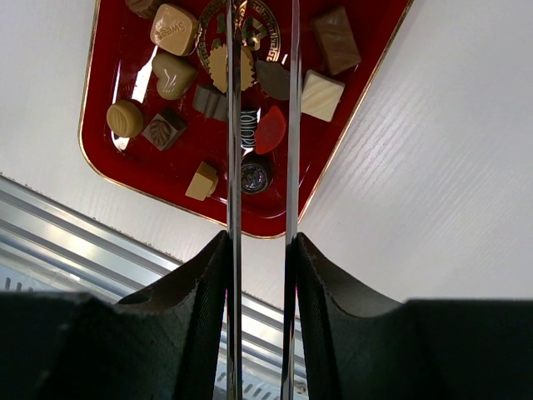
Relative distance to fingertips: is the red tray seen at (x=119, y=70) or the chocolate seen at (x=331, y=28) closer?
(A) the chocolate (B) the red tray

A

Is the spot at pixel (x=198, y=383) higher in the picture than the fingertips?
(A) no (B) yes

A

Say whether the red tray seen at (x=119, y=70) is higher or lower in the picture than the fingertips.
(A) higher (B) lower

A

